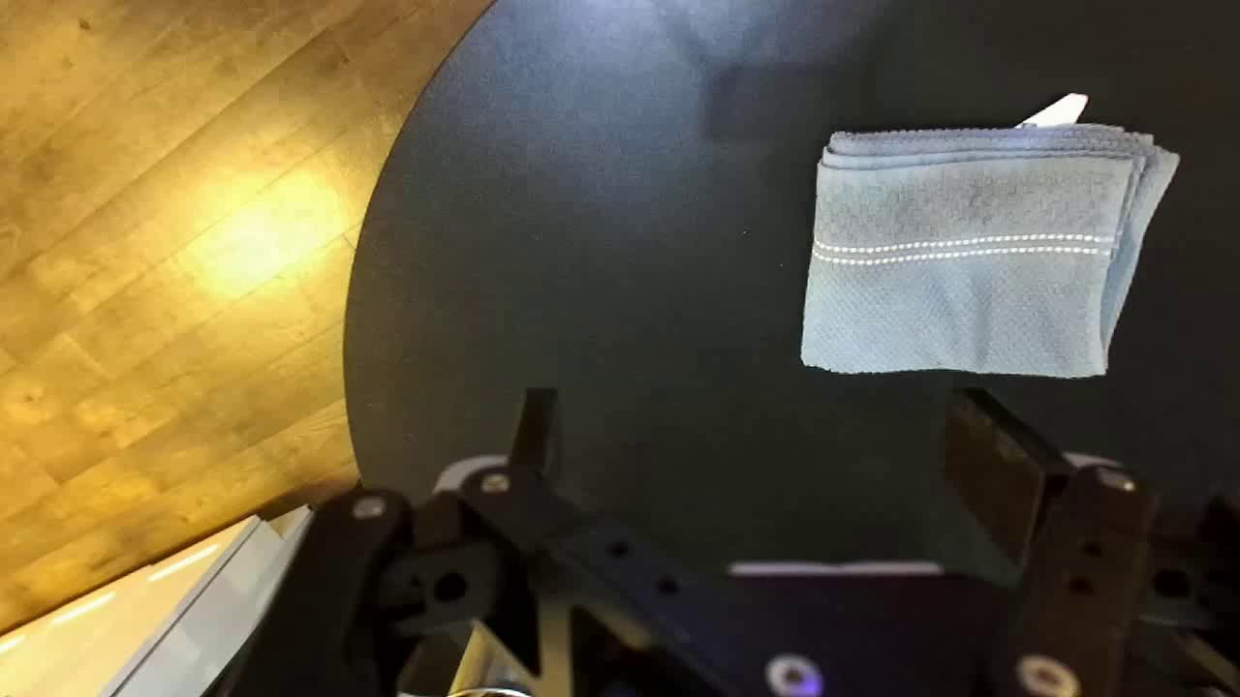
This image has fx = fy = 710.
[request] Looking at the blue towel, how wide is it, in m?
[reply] 0.212
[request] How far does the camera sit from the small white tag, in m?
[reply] 0.469
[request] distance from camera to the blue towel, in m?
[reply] 0.500
